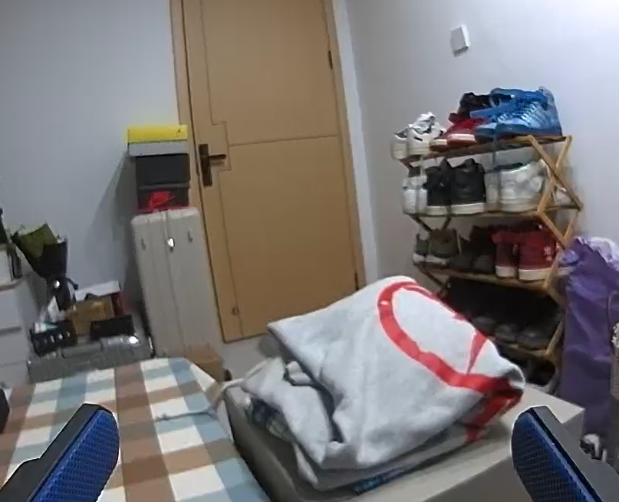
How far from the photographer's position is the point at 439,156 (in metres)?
1.460

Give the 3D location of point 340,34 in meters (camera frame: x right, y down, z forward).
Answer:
(0.160, -1.133, 2.282)

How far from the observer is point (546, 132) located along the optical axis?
114.2cm

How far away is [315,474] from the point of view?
1.285 feet

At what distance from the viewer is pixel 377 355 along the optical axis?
18.96 inches

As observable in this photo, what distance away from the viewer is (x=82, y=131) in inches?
75.23

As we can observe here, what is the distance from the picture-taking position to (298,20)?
2206 millimetres

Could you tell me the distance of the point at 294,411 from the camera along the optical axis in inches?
17.92

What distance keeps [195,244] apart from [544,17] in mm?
1439

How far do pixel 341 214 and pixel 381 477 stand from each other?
2054 millimetres

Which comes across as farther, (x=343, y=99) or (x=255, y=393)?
(x=343, y=99)

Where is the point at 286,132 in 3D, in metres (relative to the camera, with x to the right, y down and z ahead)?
(-0.113, -0.581, 2.263)

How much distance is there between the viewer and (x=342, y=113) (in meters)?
2.351

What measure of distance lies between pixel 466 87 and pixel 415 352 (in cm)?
133.9

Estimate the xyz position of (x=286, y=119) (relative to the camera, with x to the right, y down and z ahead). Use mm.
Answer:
(-113, -645, 2252)

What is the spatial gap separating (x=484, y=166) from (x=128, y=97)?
1.558 metres

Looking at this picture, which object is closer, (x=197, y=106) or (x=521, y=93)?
(x=521, y=93)

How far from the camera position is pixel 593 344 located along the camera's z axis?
959 millimetres

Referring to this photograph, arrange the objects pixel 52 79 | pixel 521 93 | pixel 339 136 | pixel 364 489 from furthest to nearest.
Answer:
1. pixel 339 136
2. pixel 52 79
3. pixel 521 93
4. pixel 364 489

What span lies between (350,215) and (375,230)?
0.500ft

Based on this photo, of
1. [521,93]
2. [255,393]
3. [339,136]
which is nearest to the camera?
[255,393]

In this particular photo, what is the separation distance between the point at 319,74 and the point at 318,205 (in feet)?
2.206

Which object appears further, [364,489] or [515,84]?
[515,84]
